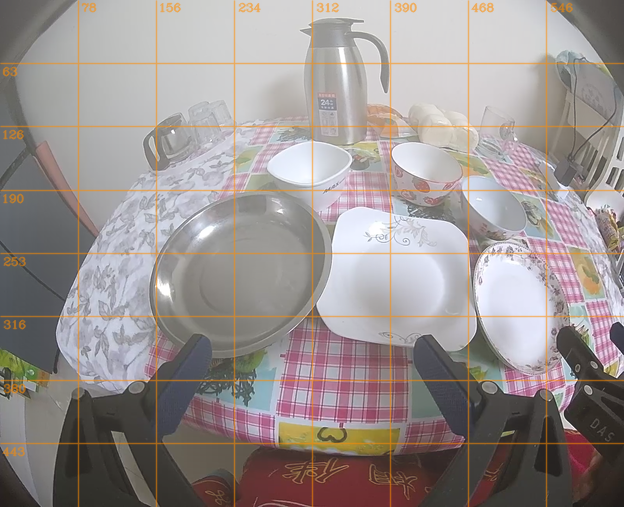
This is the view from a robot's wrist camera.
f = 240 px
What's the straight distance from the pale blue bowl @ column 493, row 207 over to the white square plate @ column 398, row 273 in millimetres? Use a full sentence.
The pale blue bowl @ column 493, row 207 and the white square plate @ column 398, row 273 sit about 215 mm from each other.
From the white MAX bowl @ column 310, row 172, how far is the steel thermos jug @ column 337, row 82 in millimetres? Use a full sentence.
Taking depth into account, the white MAX bowl @ column 310, row 172 and the steel thermos jug @ column 337, row 82 are 190 mm apart.
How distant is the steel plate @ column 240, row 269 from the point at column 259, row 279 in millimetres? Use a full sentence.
Measured in 3D, the distance from the point at column 259, row 279 to the steel plate @ column 240, row 269 is 33 mm.
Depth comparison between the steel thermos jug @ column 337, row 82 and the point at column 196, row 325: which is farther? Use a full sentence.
For the steel thermos jug @ column 337, row 82 versus the point at column 196, row 325, the deeper object is the steel thermos jug @ column 337, row 82.
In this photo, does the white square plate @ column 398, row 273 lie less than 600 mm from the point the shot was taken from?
yes
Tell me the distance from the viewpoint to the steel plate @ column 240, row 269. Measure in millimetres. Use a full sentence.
The steel plate @ column 240, row 269 is at a depth of 297 mm.
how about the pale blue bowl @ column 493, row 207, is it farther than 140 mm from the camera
yes
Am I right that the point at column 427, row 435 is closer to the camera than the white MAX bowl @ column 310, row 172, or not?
yes
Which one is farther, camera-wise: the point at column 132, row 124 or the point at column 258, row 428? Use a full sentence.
Of the point at column 132, row 124 and the point at column 258, row 428, the one farther from the camera is the point at column 132, row 124.
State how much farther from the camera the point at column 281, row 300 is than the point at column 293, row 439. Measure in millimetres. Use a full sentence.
How much farther the point at column 281, row 300 is than the point at column 293, row 439 from the camera: 82 mm.
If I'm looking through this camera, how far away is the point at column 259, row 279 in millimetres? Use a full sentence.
The camera sees the point at column 259, row 279 at a depth of 286 mm.
